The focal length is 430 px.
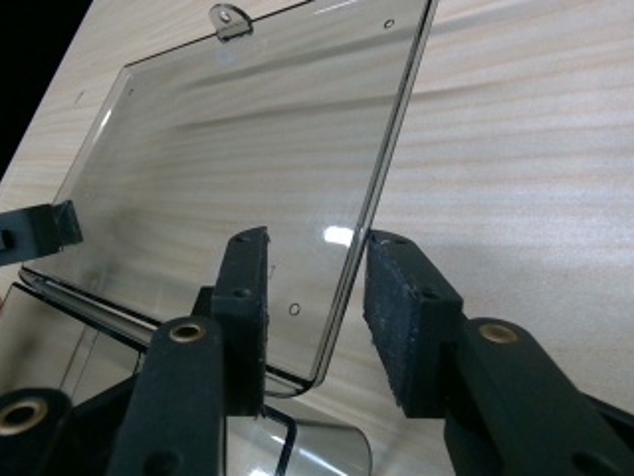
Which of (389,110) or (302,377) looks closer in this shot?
(302,377)

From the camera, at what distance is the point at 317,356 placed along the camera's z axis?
0.138m

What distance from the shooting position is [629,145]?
0.118 meters

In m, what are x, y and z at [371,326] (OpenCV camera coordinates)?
(0.012, 0.019, 0.097)

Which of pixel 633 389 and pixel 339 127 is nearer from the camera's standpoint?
pixel 633 389

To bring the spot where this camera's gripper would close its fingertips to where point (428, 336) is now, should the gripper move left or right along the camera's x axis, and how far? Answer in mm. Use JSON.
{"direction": "right", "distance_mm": 19}

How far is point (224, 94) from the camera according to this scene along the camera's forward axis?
0.781 feet

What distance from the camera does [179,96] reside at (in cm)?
26.8

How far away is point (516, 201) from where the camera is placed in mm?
128

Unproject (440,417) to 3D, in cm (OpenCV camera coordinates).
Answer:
(2.2, 3.2, 7.8)

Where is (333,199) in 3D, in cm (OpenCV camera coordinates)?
(0.6, -1.5, 16.5)

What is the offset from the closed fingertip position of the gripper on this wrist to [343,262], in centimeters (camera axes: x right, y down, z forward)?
(1.0, 0.2, 3.3)

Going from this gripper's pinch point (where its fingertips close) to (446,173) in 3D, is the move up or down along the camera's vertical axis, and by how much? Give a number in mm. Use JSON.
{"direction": "up", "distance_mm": 27}

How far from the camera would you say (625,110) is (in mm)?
122

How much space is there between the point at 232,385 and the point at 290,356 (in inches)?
2.81

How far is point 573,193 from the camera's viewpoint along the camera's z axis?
0.396 ft

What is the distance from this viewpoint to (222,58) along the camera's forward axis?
10.03 inches

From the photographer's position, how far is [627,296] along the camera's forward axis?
0.347 feet

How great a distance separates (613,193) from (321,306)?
0.281ft

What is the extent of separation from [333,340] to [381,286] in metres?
0.056

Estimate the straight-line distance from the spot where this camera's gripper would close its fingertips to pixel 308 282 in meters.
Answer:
0.043

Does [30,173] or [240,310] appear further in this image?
[30,173]

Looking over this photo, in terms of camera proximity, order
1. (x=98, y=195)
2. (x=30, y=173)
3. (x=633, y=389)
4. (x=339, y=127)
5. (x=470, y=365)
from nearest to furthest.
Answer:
(x=470, y=365) < (x=633, y=389) < (x=339, y=127) < (x=98, y=195) < (x=30, y=173)

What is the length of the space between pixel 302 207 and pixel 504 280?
80 millimetres

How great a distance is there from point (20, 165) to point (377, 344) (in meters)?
0.450

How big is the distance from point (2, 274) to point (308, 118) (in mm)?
295

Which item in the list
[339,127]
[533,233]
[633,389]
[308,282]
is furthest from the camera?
[339,127]
